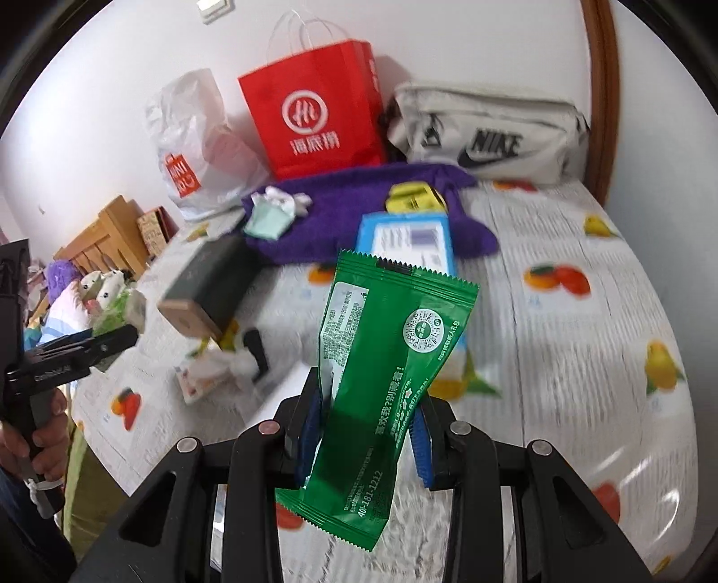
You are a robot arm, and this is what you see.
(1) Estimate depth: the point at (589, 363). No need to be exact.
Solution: From where the picture was taken, the point at (589, 363) is about 0.18 metres away.
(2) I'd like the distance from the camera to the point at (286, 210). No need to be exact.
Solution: Seen from the camera, the point at (286, 210) lies at a depth of 0.40 metres.
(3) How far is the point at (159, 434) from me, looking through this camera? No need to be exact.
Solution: Along the camera's viewing axis, the point at (159, 434) is 0.21 metres out.
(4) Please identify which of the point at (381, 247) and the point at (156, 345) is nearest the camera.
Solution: In the depth comparison of the point at (381, 247) and the point at (156, 345), the closer one is the point at (381, 247).
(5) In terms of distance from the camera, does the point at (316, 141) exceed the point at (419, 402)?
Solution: yes
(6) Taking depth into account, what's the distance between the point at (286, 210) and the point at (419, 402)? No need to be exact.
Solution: The actual distance between the point at (286, 210) and the point at (419, 402) is close to 0.39 metres.
